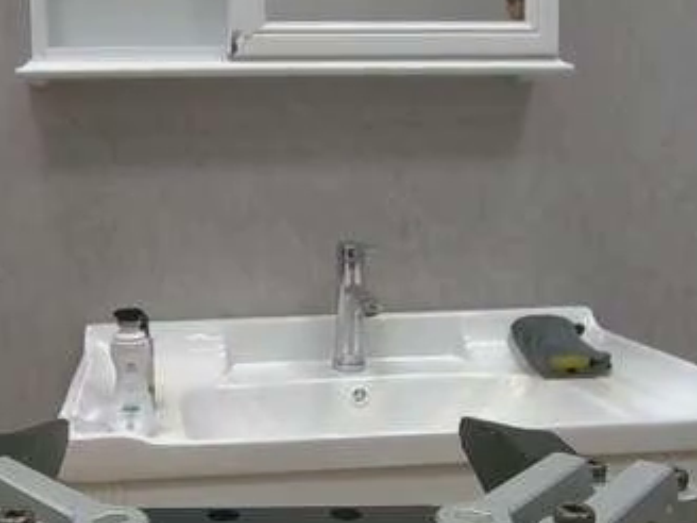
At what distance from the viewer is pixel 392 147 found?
132.0 cm

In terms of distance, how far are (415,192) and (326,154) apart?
0.154 meters

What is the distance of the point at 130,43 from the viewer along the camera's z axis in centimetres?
119.4

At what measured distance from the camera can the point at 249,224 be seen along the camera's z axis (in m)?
1.280

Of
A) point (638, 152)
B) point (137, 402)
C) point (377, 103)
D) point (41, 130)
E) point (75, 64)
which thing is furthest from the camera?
point (638, 152)

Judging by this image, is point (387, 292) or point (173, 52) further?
point (387, 292)

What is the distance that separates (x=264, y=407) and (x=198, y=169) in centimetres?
36.9

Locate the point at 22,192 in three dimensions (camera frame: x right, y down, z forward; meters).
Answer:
(-0.484, -0.102, 1.190)

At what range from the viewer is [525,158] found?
4.510 feet

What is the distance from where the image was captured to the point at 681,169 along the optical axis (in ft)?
4.719

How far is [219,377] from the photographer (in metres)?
1.208

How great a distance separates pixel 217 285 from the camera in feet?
4.195

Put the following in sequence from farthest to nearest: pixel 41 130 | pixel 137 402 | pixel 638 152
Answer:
1. pixel 638 152
2. pixel 41 130
3. pixel 137 402

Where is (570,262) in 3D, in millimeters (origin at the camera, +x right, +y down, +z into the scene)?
(350, 1, 1413)

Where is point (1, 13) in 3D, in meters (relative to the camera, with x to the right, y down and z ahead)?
(-0.504, -0.362, 1.154)

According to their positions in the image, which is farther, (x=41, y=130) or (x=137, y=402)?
(x=41, y=130)

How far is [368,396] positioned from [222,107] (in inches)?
18.83

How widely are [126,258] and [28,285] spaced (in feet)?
0.501

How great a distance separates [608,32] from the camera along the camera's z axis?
4.538ft

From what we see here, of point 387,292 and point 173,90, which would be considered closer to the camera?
point 173,90

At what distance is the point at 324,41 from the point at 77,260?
484 millimetres

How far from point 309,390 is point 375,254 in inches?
9.99

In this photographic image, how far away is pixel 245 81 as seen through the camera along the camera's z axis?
1.249m
